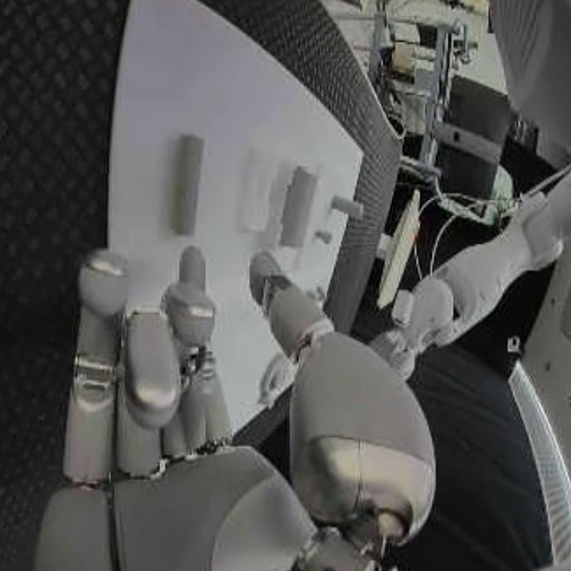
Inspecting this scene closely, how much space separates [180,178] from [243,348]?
0.18m

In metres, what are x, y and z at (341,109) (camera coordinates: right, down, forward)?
(0.081, -0.185, 0.285)

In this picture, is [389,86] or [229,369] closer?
[229,369]

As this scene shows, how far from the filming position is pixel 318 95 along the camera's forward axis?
0.23 m

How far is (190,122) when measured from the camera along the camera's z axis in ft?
0.42

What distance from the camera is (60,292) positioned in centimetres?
9.2

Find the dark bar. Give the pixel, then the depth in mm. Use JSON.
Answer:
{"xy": [188, 183], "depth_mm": 128}

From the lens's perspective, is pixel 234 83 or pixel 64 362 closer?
pixel 64 362

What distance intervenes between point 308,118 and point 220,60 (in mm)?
119

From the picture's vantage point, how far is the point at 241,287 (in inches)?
8.83

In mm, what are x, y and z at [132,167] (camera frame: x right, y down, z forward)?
(-82, -56, 107)

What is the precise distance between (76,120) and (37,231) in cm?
5.1

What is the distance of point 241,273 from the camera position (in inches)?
8.57

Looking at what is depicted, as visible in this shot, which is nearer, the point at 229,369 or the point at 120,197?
the point at 120,197

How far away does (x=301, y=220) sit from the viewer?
0.22m

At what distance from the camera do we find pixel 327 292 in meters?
0.47

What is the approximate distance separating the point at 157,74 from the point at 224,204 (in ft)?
0.29

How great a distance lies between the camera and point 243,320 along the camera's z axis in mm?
245
